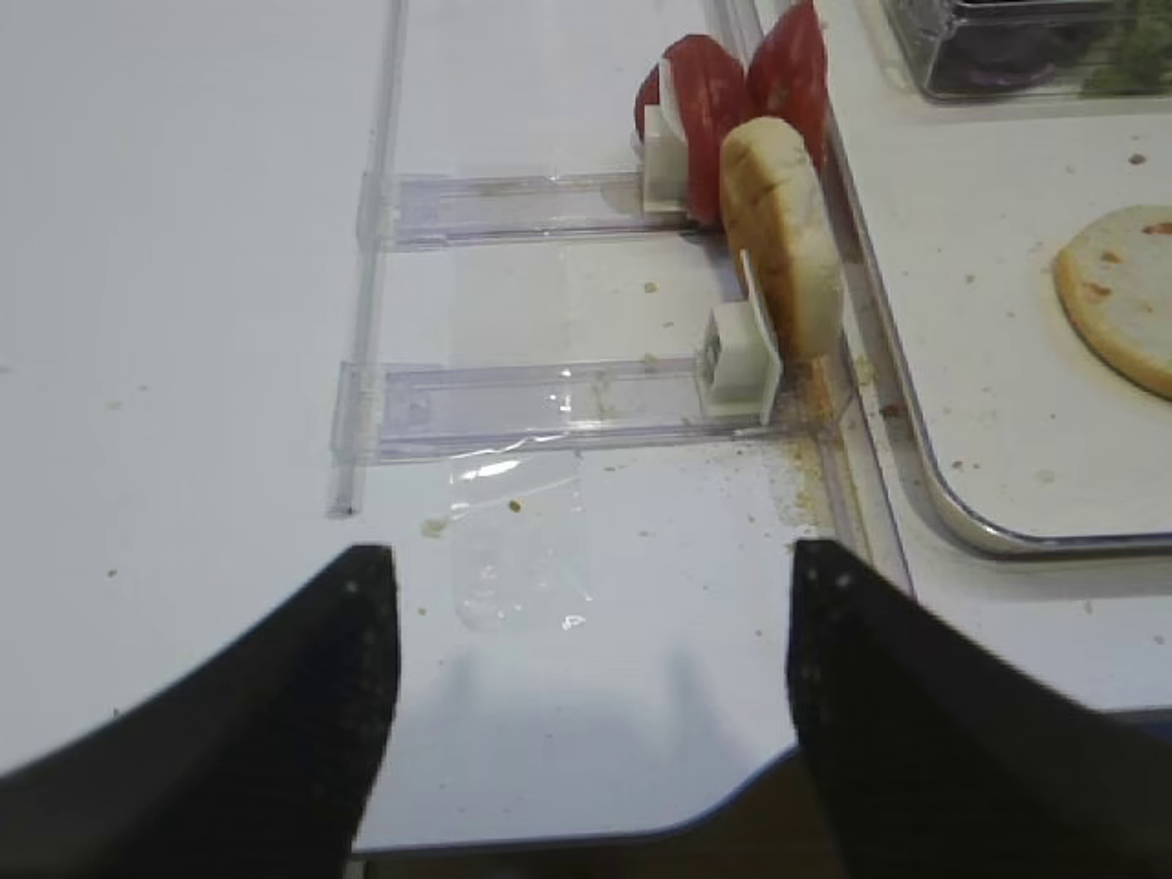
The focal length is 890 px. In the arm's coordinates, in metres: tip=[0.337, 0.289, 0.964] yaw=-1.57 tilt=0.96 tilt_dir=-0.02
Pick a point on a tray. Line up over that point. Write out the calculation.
Tray: pixel (953, 515)
Going straight down, the gripper lands at: (577, 805)
Gap right in the image: about 0.122 m
Gap up in the image: about 0.083 m
Image right, in the arm's axes = (cos(yaw), sin(yaw)) = (cos(-1.57), sin(-1.57)) = (0.001, -1.000)
Image up, in the arm's axes = (-sin(yaw), cos(yaw)) = (1.000, 0.001)
Move = gap right * image right + gap up * image up = 0.122 * (0.001, -1.000) + 0.083 * (1.000, 0.001) = (0.083, -0.122) m
Goal = tip + move = (0.337, 0.289) + (0.083, -0.122) = (0.420, 0.167) m
Distance to move = sqrt(0.083^2 + (-0.122)^2) = 0.148 m
Already lined up (within 0.02 m)? 0.148 >= 0.02, so no
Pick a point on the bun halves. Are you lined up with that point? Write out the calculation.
Bun halves: pixel (786, 257)
Going straight down, the gripper lands at: (577, 805)
Gap right in the image: about 0.063 m
Gap up in the image: about 0.138 m
Image right, in the arm's axes = (cos(yaw), sin(yaw)) = (cos(-1.57), sin(-1.57)) = (0.001, -1.000)
Image up, in the arm's axes = (-sin(yaw), cos(yaw)) = (1.000, 0.001)
Move = gap right * image right + gap up * image up = 0.063 * (0.001, -1.000) + 0.138 * (1.000, 0.001) = (0.138, -0.063) m
Goal = tip + move = (0.337, 0.289) + (0.138, -0.063) = (0.475, 0.226) m
Distance to move = sqrt(0.138^2 + (-0.063)^2) = 0.152 m
Lined up (within 0.02 m)? 0.152 >= 0.02, so no
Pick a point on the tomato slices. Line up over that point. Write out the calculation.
Tomato slices: pixel (724, 94)
Going straight down, the gripper lands at: (577, 805)
Gap right in the image: about 0.056 m
Gap up in the image: about 0.236 m
Image right, in the arm's axes = (cos(yaw), sin(yaw)) = (cos(-1.57), sin(-1.57)) = (0.001, -1.000)
Image up, in the arm's axes = (-sin(yaw), cos(yaw)) = (1.000, 0.001)
Move = gap right * image right + gap up * image up = 0.056 * (0.001, -1.000) + 0.236 * (1.000, 0.001) = (0.236, -0.056) m
Goal = tip + move = (0.337, 0.289) + (0.236, -0.056) = (0.573, 0.233) m
Distance to move = sqrt(0.236^2 + (-0.056)^2) = 0.243 m
Already lined up (within 0.02 m)? 0.243 >= 0.02, so no
